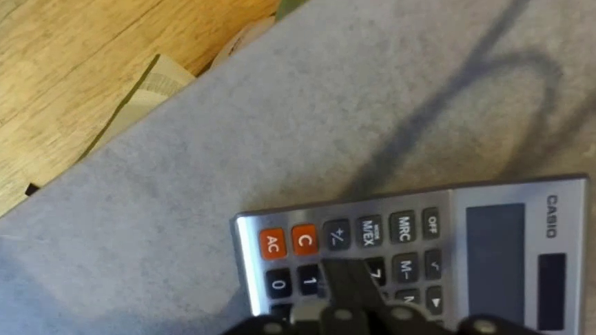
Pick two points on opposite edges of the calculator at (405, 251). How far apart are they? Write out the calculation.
Real size ≈ 14.7 cm
Edge pixels: (234, 244), (583, 259)
Apparent size = √((583 - 234)² + (259 - 244)²) = 349 px
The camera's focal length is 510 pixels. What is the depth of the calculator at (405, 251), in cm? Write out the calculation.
Depth = focal length × real size / apparent size = 510 × 14.7 / 349 = 21.5 cm
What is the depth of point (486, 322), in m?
0.12
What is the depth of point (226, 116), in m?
0.22
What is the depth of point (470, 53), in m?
0.21
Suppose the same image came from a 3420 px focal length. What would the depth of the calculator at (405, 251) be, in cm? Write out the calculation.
Depth = focal length × real size / apparent size = 3420 × 14.7 / 349 = 144.1 cm
